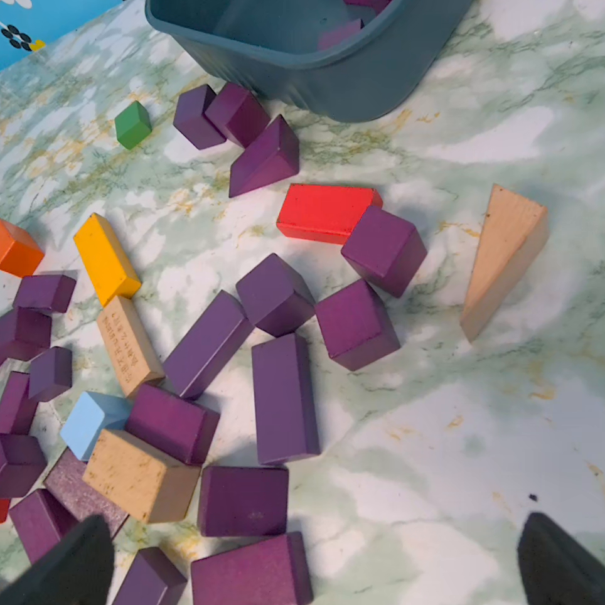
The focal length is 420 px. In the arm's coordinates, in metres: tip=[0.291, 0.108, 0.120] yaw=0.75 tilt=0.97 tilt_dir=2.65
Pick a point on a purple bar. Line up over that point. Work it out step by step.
Purple bar: at (245, 496)
Spot straight below the gripper: (411, 525)
Offset right in the picture ≈ -0.078 m
Offset up in the picture ≈ 0.011 m
Picture right, in the arm's axes = (cos(yaw), sin(yaw)) = (cos(0.75), sin(0.75)) = (0.732, 0.682)
Picture up, in the arm's axes = (-sin(yaw), cos(yaw)) = (-0.682, 0.732)
Move = offset right · picture right + offset up · picture up = -0.078 · (0.732, 0.682) + 0.011 · (-0.682, 0.732) = (-0.065, -0.045) m
New position = tip + move = (0.291, 0.108) + (-0.065, -0.045) = (0.226, 0.063) m
Length of the move = √((-0.065)² + (-0.045)²) = 0.079 m
Lined up already (within 0.02 m)? 0.079 ≥ 0.02, so no
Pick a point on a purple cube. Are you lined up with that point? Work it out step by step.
Purple cube: at (152, 584)
Spot straight below the gripper: (411, 525)
Offset right in the picture ≈ -0.132 m
Offset up in the picture ≈ -0.029 m
Picture right, in the arm's axes = (cos(yaw), sin(yaw)) = (cos(0.75), sin(0.75)) = (0.732, 0.682)
Picture up, in the arm's axes = (-sin(yaw), cos(yaw)) = (-0.682, 0.732)
Move = offset right · picture right + offset up · picture up = -0.132 · (0.732, 0.682) + (-0.029) · (-0.682, 0.732) = (-0.077, -0.111) m
New position = tip + move = (0.291, 0.108) + (-0.077, -0.111) = (0.214, -0.003) m
Length of the move = √((-0.077)² + (-0.111)²) = 0.135 m
Lined up (within 0.02 m)? 0.135 ≥ 0.02, so no
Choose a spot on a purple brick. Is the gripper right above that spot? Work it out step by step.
Purple brick: at (219, 331)
Spot straight below the gripper: (411, 525)
Offset right in the picture ≈ -0.102 m
Offset up in the picture ≈ 0.095 m
Picture right, in the arm's axes = (cos(yaw), sin(yaw)) = (cos(0.75), sin(0.75)) = (0.732, 0.682)
Picture up, in the arm's axes = (-sin(yaw), cos(yaw)) = (-0.682, 0.732)
Move = offset right · picture right + offset up · picture up = -0.102 · (0.732, 0.682) + 0.095 · (-0.682, 0.732) = (-0.139, 0.000) m
New position = tip + move = (0.291, 0.108) + (-0.139, 0.000) = (0.152, 0.108) m
Length of the move = √((-0.139)² + 0.000²) = 0.139 m
Lined up (within 0.02 m)? 0.139 ≥ 0.02, so no
